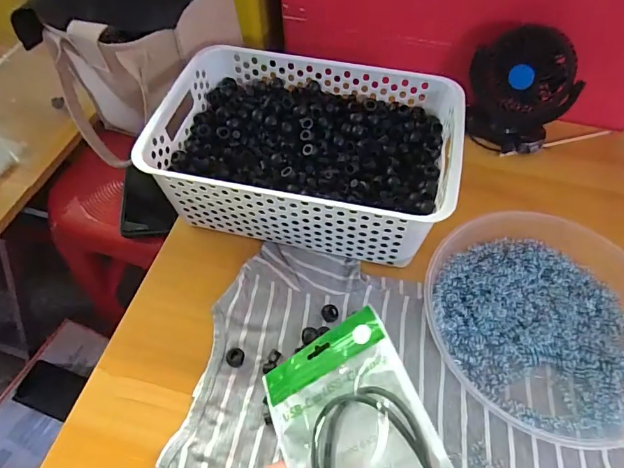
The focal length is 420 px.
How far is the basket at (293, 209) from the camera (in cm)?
47.5
